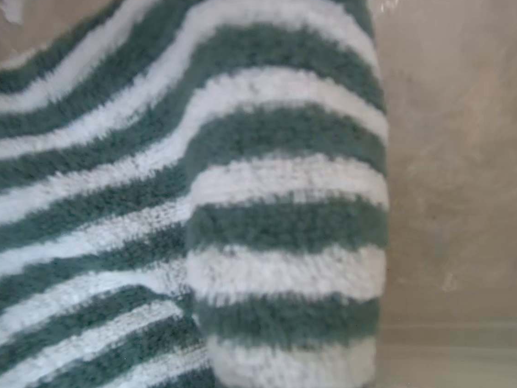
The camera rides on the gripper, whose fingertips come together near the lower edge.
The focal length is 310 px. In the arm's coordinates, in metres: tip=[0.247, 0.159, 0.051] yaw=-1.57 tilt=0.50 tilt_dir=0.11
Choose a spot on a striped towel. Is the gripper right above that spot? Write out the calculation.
Striped towel: at (118, 213)
Where the gripper would land: (293, 318)
Gap right in the image ≈ -0.055 m
Gap up in the image ≈ 0.045 m
Image right, in the arm's axes = (cos(yaw), sin(yaw)) = (cos(-1.57), sin(-1.57)) = (0.001, -1.000)
Image up, in the arm's axes = (-sin(yaw), cos(yaw)) = (1.000, 0.001)
Move = gap right × image right + gap up × image up = -0.055 × (0.001, -1.000) + 0.045 × (1.000, 0.001) = (0.045, 0.055) m
New position = tip + move = (0.247, 0.159) + (0.045, 0.055) = (0.292, 0.214) m
Distance to move = √(0.045² + 0.055²) = 0.071 m
Lined up (within 0.02 m)? 0.071 ≥ 0.02, so no
